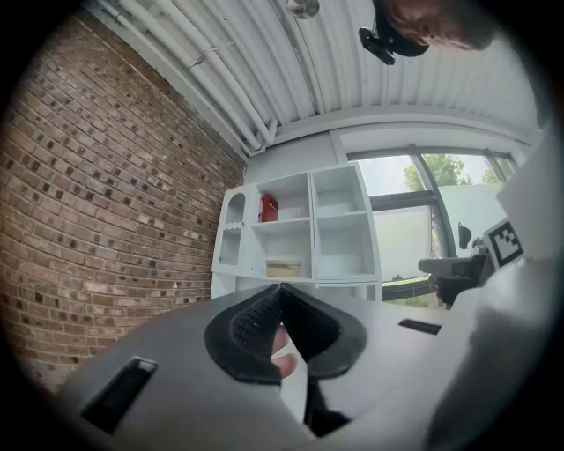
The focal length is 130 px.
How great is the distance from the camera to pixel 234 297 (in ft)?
0.27

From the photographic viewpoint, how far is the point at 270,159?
1.48m

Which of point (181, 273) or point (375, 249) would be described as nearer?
point (375, 249)

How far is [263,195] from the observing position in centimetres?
102.7

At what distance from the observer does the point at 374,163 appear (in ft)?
4.20

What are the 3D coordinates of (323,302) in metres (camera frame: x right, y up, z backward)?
(0.027, -0.051, -0.073)

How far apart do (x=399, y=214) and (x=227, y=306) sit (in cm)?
151.2

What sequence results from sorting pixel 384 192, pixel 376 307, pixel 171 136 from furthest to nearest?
1. pixel 384 192
2. pixel 171 136
3. pixel 376 307

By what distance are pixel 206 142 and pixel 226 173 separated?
35.3cm

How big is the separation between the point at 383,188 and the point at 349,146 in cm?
61.8

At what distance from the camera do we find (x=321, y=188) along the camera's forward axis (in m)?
0.93

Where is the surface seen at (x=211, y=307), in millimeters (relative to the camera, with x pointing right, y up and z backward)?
(-40, -51, -65)

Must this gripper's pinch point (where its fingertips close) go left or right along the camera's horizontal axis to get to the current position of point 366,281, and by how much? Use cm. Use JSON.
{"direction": "right", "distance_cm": 37.2}

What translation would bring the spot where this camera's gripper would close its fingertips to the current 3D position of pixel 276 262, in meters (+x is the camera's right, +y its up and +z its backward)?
(-0.030, -0.181, -0.616)

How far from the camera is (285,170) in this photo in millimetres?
1342

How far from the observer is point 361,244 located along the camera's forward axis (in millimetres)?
758

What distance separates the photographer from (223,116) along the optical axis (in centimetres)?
101.6

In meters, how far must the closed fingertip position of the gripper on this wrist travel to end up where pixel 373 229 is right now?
0.62

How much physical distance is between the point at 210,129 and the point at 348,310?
1510 mm

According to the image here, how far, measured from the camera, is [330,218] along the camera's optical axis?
2.227 ft

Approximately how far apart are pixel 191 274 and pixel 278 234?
710 millimetres

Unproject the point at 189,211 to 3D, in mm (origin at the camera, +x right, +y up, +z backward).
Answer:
(-659, 68, -856)

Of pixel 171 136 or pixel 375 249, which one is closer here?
pixel 375 249

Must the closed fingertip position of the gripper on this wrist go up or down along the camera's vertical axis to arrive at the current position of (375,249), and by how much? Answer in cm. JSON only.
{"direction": "down", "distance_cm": 7.6}

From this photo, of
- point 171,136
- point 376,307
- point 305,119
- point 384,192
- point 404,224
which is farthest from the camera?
point 305,119

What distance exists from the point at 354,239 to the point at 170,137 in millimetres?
1446

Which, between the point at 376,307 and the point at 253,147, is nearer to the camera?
the point at 376,307
